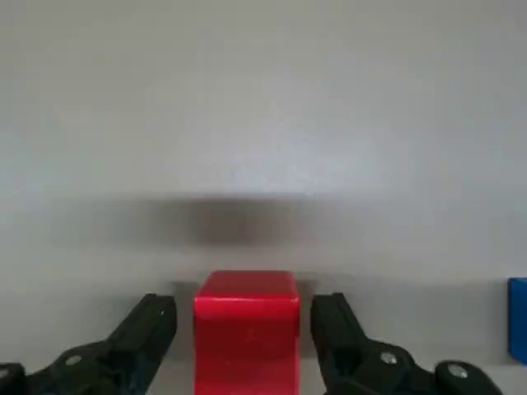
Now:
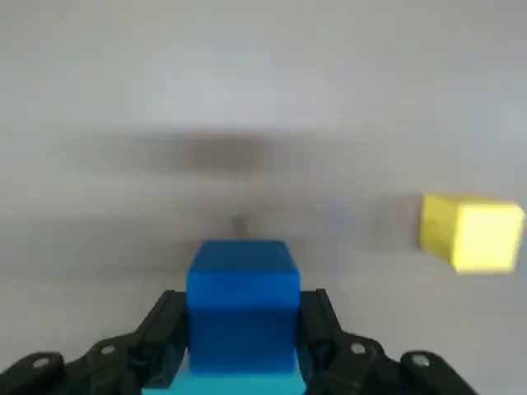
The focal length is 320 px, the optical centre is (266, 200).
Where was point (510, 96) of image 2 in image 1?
out of view
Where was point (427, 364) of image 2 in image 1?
on the gripper
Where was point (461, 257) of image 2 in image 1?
out of view
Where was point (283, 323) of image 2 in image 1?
moved
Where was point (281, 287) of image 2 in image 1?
moved
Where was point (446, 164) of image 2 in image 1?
out of view
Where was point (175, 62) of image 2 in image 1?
[469, 145]
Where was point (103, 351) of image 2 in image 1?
on the gripper
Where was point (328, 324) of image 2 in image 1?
on the gripper
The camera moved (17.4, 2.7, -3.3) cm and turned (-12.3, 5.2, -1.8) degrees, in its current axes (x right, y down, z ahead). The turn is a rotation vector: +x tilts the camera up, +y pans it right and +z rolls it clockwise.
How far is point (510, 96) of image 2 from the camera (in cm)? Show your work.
In image 1: out of view, so can't triangulate
Depth by eye ~ 26.0 cm
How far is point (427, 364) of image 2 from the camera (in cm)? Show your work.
In image 1: it moves with the camera, so can't triangulate
Depth by eye ~ 8.9 cm
